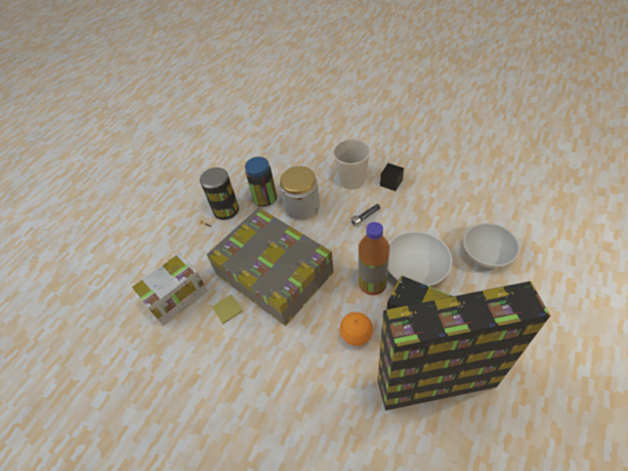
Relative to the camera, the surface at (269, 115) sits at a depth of 1303mm.
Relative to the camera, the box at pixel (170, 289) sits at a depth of 858mm.
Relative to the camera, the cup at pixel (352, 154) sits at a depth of 1082mm.
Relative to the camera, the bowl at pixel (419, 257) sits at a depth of 943mm.
